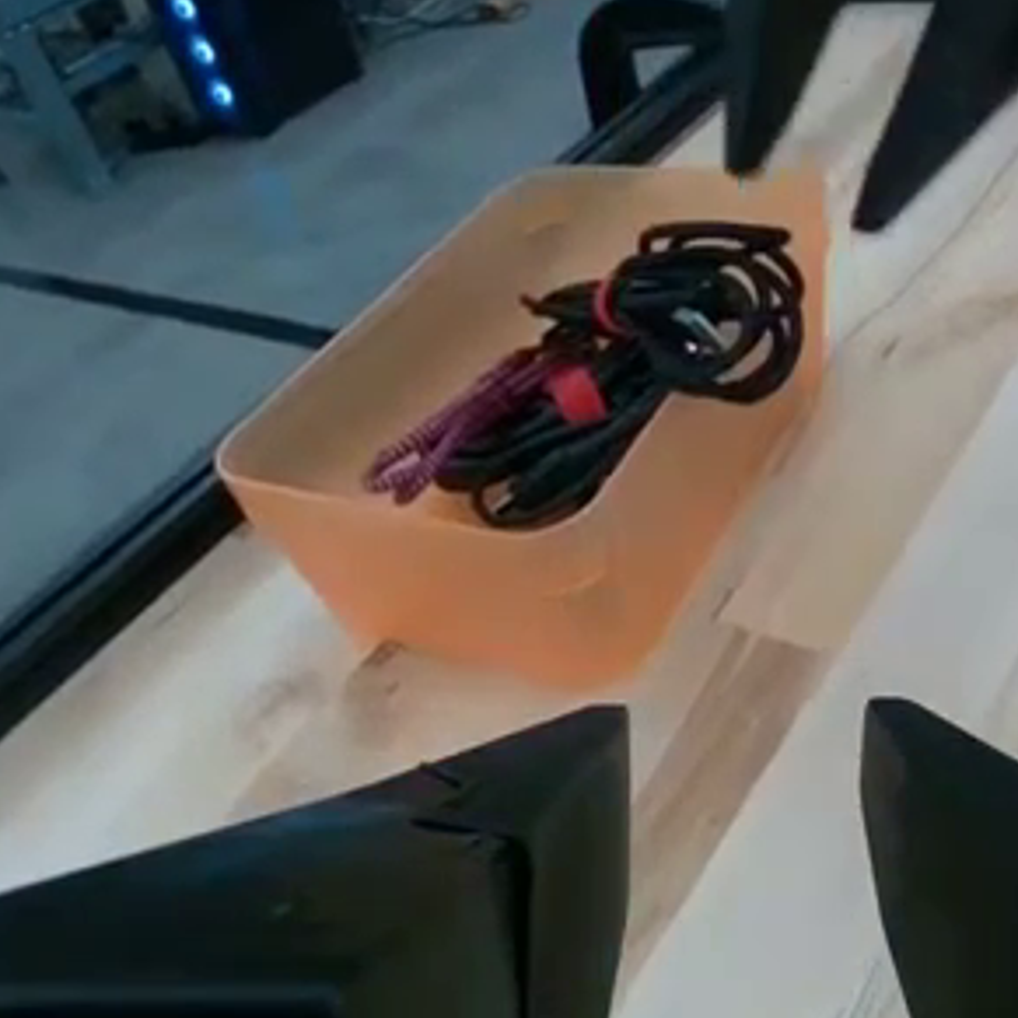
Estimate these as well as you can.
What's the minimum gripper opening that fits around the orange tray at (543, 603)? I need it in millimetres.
The orange tray at (543, 603) measures 208 mm across.
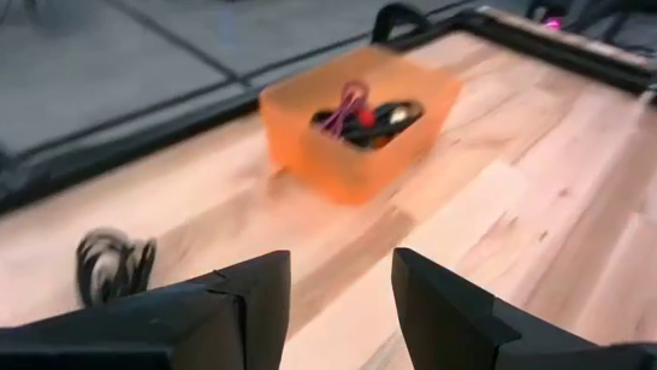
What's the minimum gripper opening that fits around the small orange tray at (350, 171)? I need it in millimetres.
The small orange tray at (350, 171) measures 210 mm across.
